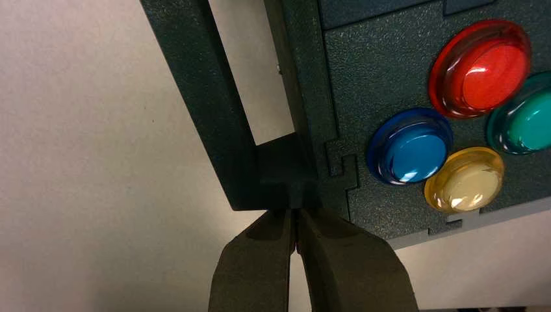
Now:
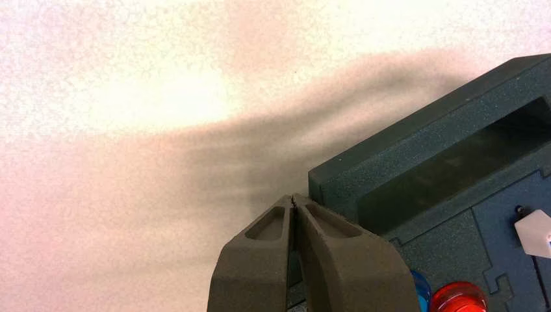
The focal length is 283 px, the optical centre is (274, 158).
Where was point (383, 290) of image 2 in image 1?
on the gripper
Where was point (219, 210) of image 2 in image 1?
out of view
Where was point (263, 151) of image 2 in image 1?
out of view
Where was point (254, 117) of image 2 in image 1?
out of view
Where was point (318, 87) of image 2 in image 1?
out of view
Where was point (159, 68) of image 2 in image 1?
out of view
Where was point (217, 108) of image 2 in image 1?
out of view
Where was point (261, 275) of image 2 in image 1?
on the gripper
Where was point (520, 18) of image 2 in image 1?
out of view
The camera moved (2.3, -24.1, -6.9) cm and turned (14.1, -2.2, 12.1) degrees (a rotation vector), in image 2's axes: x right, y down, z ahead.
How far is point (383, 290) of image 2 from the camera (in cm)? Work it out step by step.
Same point in image 1: it moves with the camera, so can't triangulate
Estimated depth ≈ 6.9 cm
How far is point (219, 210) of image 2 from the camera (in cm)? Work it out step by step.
Same point in image 1: out of view, so can't triangulate
Estimated depth ≈ 19.7 cm
